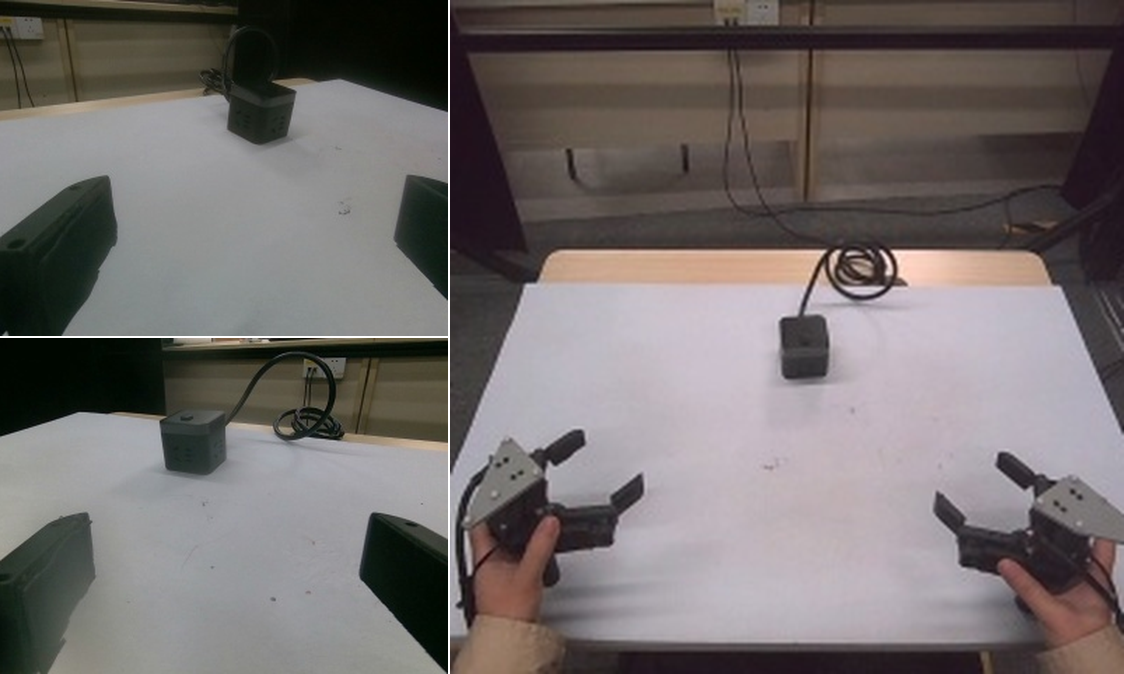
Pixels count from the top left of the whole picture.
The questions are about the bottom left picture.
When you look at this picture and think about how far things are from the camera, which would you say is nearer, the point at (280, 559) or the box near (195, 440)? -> The nearer one is the point at (280, 559).
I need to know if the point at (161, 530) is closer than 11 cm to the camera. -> No
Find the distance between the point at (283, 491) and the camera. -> Estimated at 29.8 cm.
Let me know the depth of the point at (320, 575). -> The camera is 20.0 cm from the point at (320, 575).
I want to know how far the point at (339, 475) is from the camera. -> It's roughly 32.1 cm from the lens.
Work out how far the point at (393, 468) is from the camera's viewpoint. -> The camera is 33.1 cm from the point at (393, 468).
